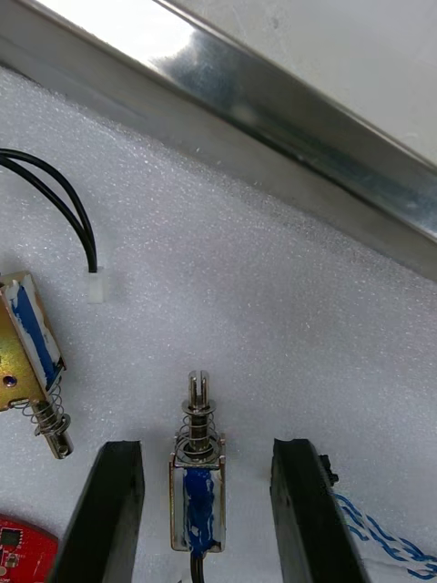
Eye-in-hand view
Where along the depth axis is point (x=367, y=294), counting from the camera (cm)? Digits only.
10.1
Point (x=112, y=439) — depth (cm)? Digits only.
10.9
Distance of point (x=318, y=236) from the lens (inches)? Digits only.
3.8
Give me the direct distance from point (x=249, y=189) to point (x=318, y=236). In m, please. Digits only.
0.022
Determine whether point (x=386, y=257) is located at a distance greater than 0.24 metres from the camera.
Nope.
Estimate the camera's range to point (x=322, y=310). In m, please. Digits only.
0.101
